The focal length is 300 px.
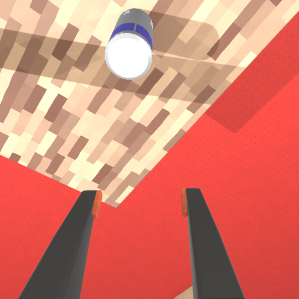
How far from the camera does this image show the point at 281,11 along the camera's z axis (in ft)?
1.38

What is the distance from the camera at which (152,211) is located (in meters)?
1.65

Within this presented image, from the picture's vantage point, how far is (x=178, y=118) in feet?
1.74

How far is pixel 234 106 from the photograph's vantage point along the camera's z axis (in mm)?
1251

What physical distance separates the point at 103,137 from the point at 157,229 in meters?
1.29

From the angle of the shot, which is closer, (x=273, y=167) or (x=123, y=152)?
(x=123, y=152)

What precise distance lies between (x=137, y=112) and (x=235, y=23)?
211 mm

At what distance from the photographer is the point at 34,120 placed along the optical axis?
21.28 inches

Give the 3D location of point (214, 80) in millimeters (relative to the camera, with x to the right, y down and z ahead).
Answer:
(107, -115, 486)

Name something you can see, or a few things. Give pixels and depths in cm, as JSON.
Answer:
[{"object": "can", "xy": [131, 45], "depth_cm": 32.4}]

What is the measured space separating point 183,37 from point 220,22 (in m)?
0.06

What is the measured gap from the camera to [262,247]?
6.026 feet

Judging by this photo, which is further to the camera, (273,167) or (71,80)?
(273,167)

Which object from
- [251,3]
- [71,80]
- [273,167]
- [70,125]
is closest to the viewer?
[251,3]

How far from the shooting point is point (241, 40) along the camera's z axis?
17.61 inches

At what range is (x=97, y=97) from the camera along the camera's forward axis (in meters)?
0.51

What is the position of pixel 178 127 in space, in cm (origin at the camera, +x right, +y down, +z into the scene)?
(5.3, -4.0, 54.3)

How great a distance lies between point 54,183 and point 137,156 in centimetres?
106.8
